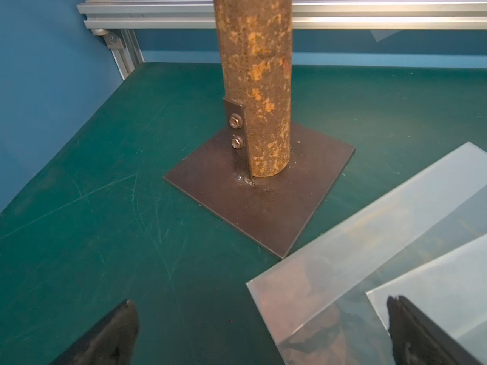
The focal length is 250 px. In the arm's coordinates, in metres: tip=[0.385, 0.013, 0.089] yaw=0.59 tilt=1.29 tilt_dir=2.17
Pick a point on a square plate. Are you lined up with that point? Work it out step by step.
Square plate: at (258, 210)
Spot straight below the gripper: (269, 352)
Error right in the picture ≈ -0.006 m
Error up in the picture ≈ 0.092 m
Picture right, in the arm's axes = (cos(yaw), sin(yaw)) = (cos(0.59), sin(0.59)) = (0.831, 0.556)
Picture up, in the arm's axes = (-sin(yaw), cos(yaw)) = (-0.556, 0.831)
Move = error right × picture right + error up × picture up = -0.006 × (0.831, 0.556) + 0.092 × (-0.556, 0.831) = (-0.056, 0.073) m
Target = tip + move = (0.385, 0.013) + (-0.056, 0.073) = (0.329, 0.086) m
Length of the move = √((-0.056)² + 0.073²) = 0.092 m
Lined up (within 0.02 m)? 0.092 ≥ 0.02, so no
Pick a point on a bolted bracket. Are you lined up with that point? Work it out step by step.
Bolted bracket: at (237, 132)
Spot straight below the gripper: (269, 352)
Error right in the picture ≈ -0.021 m
Error up in the picture ≈ 0.125 m
Picture right, in the arm's axes = (cos(yaw), sin(yaw)) = (cos(0.59), sin(0.59)) = (0.831, 0.556)
Picture up, in the arm's axes = (-sin(yaw), cos(yaw)) = (-0.556, 0.831)
Move = error right × picture right + error up × picture up = -0.021 × (0.831, 0.556) + 0.125 × (-0.556, 0.831) = (-0.087, 0.092) m
Target = tip + move = (0.385, 0.013) + (-0.087, 0.092) = (0.298, 0.105) m
Length of the move = √((-0.087)² + 0.092²) = 0.127 m
Lined up (within 0.02 m)? 0.127 ≥ 0.02, so no
